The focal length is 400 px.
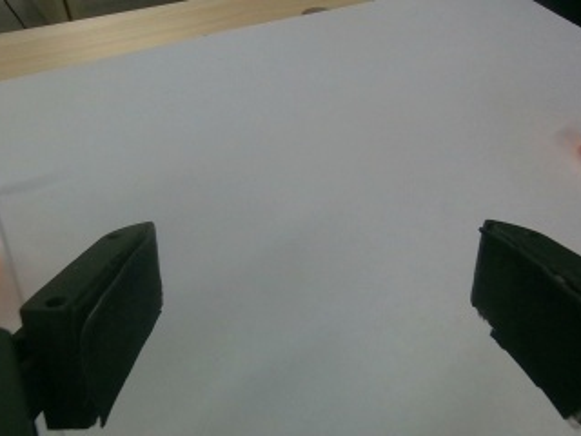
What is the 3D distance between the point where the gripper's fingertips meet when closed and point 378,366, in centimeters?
10.9

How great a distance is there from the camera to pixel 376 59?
355 millimetres

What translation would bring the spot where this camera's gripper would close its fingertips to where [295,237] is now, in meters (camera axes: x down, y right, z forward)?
(0.004, -0.004, 0.117)

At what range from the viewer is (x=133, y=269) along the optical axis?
0.075 meters

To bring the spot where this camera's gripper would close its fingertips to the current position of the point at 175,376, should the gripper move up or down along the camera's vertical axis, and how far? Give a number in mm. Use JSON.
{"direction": "down", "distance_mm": 64}

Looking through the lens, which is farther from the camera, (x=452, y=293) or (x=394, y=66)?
(x=394, y=66)

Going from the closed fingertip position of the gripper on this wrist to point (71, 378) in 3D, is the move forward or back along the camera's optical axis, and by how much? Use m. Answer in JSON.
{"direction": "back", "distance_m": 0.053}

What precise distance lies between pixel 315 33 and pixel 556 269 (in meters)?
0.351

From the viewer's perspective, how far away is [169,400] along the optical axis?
17.0 cm

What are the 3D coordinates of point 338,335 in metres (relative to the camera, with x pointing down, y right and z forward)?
(0.059, 0.024, 0.199)

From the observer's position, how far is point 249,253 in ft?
0.719

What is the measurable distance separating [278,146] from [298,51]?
4.72 inches

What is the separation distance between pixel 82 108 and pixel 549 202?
13.01 inches

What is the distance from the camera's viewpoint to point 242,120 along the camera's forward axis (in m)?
0.283

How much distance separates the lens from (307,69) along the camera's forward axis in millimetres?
330

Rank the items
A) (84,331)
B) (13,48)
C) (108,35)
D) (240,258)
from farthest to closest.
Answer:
1. (108,35)
2. (13,48)
3. (240,258)
4. (84,331)

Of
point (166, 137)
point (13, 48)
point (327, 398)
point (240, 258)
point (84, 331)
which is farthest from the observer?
point (13, 48)

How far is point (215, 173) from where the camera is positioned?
0.820 feet

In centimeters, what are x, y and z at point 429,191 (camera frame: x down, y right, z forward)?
(-1.8, 9.3, 26.8)

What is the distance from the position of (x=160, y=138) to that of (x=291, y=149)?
0.088 meters

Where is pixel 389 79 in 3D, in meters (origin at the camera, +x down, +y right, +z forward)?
(-0.119, 0.084, 0.340)

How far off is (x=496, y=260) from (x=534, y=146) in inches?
11.25

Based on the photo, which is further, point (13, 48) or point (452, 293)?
point (13, 48)

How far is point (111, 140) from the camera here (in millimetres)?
253

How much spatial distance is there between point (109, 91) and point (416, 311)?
0.253 m

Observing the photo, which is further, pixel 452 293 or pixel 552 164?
pixel 552 164

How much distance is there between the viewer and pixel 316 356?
19.1 centimetres
